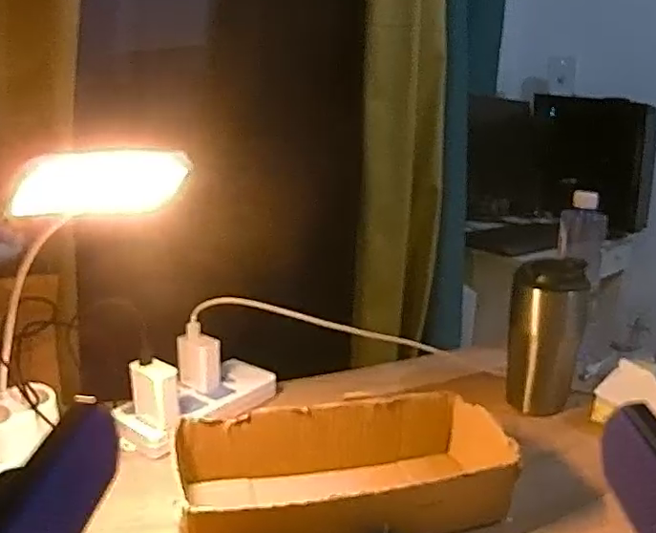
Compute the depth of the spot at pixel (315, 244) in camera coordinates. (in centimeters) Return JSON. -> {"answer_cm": 123.4}
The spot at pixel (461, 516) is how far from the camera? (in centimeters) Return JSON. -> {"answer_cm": 42.4}
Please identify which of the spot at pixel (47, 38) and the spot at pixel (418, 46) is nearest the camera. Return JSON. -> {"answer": "spot at pixel (47, 38)"}
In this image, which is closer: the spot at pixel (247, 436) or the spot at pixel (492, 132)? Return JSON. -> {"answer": "spot at pixel (247, 436)"}
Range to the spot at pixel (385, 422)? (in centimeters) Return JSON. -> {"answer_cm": 52.2}
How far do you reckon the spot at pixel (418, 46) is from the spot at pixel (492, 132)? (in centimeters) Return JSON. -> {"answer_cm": 73.4}
